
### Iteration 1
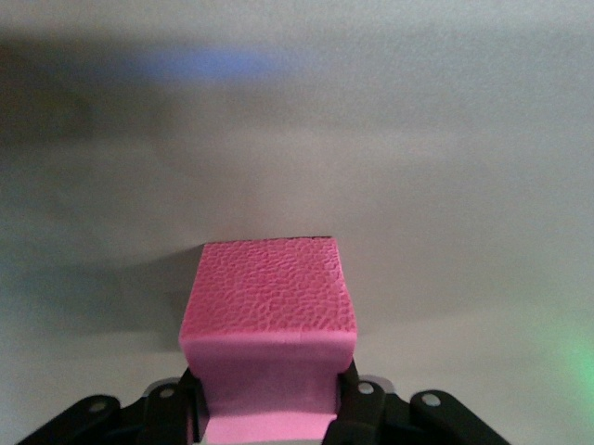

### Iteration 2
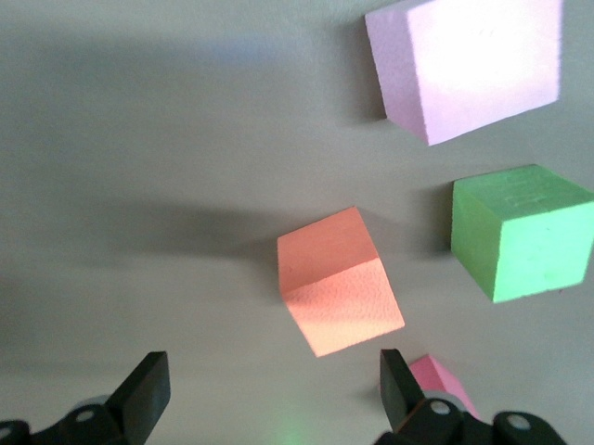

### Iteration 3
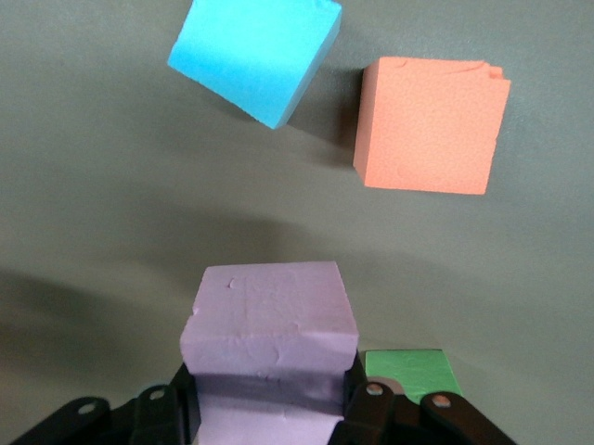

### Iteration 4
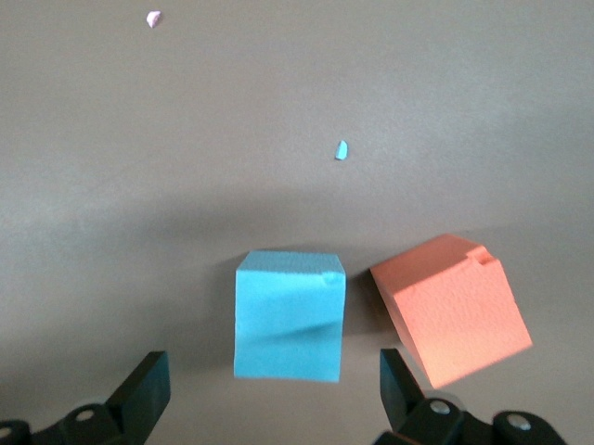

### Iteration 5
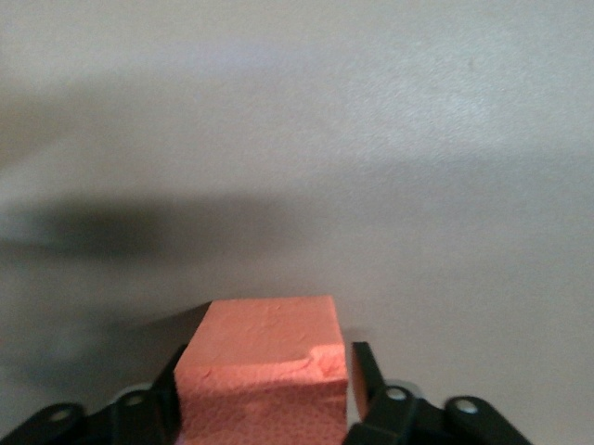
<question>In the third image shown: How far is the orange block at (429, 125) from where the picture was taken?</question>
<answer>It's 16.8 centimetres away.</answer>
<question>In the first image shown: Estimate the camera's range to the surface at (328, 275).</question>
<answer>The depth is 13.4 centimetres.</answer>
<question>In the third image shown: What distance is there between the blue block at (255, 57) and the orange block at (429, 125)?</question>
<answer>Close to 8.7 centimetres.</answer>
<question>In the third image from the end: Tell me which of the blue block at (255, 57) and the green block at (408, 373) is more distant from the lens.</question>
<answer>The green block is further.</answer>
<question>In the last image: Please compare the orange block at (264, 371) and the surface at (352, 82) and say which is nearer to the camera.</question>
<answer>The orange block at (264, 371).</answer>
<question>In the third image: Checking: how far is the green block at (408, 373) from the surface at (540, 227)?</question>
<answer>13.3 centimetres</answer>
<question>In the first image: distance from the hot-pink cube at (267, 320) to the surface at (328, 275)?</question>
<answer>That's roughly 3.1 centimetres.</answer>
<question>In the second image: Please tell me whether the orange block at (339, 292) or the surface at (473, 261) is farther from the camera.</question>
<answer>It's the surface at (473, 261).</answer>
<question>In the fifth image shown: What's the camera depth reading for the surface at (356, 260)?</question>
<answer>The surface at (356, 260) sits about 17.5 centimetres away.</answer>
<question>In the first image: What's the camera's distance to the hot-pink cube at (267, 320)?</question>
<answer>Maybe 11.4 centimetres.</answer>
